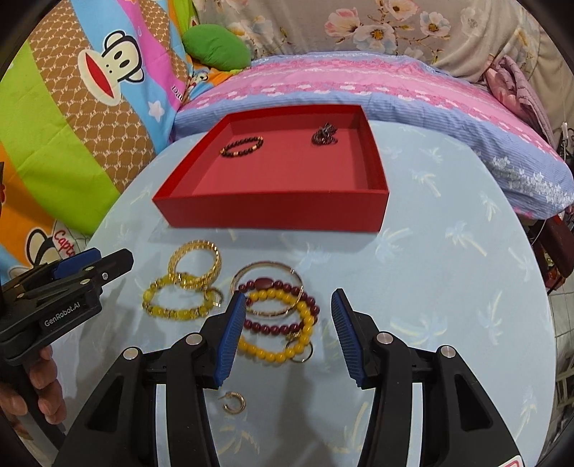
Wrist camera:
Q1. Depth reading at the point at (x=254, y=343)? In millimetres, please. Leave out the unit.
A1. 159

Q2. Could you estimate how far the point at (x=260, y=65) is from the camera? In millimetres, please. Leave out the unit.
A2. 779

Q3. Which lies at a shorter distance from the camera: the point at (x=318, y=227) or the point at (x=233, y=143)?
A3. point at (x=318, y=227)

